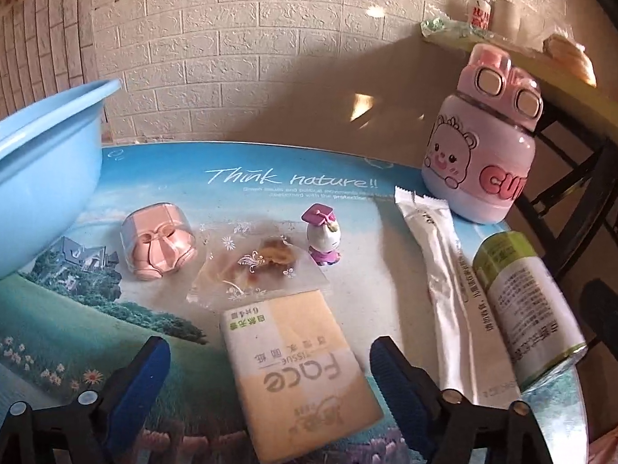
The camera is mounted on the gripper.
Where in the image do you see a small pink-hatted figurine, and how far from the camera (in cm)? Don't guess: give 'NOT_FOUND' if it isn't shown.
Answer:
(322, 237), 14.3 cm
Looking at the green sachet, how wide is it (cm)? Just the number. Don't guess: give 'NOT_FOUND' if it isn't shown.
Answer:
NOT_FOUND
